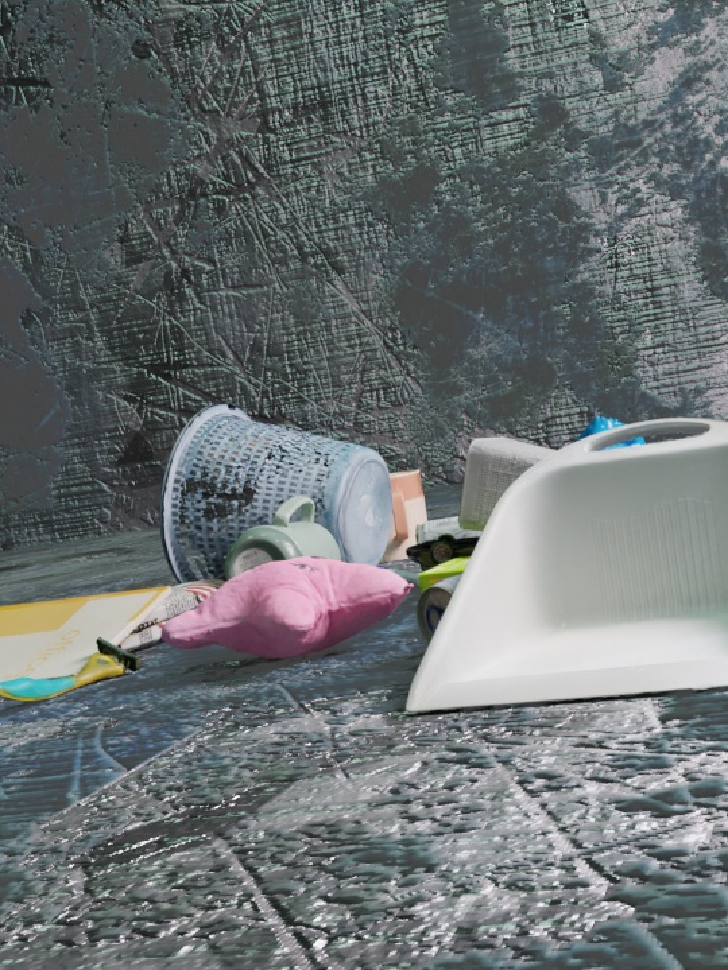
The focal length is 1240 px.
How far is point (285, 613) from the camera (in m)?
0.925
